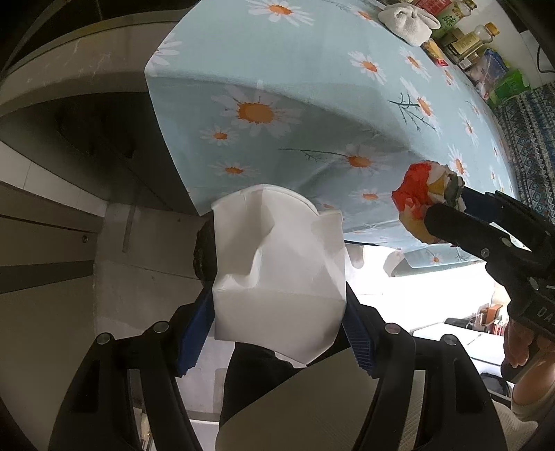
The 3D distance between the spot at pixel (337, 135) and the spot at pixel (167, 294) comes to 93.2 cm.
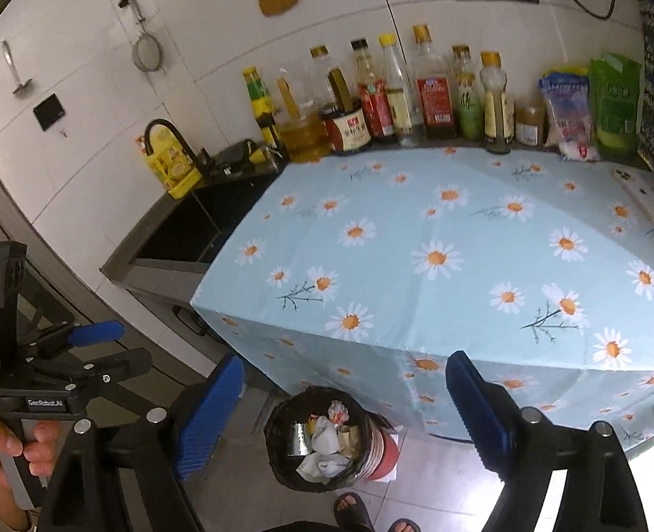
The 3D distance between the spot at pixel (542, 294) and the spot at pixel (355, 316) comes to 21.8 cm.
